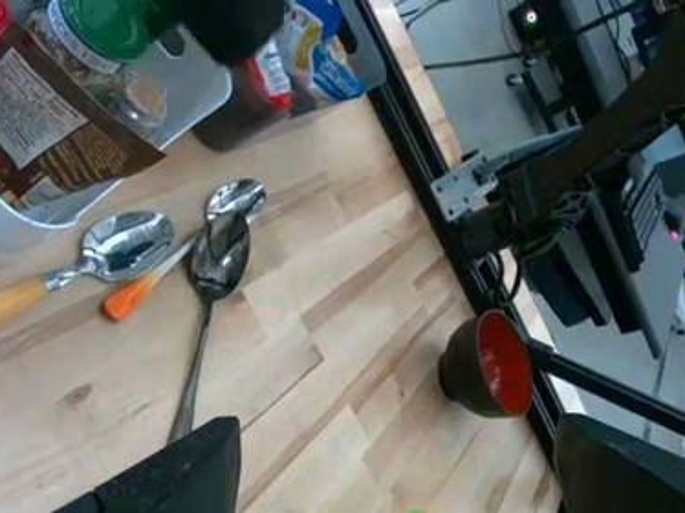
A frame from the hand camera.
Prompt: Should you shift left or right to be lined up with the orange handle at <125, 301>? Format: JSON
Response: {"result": "left"}

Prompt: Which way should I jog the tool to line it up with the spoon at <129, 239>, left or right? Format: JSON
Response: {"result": "left"}

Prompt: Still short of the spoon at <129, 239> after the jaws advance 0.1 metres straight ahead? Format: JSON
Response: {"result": true}

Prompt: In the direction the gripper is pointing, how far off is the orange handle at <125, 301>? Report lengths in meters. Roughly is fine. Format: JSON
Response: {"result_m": 0.27}

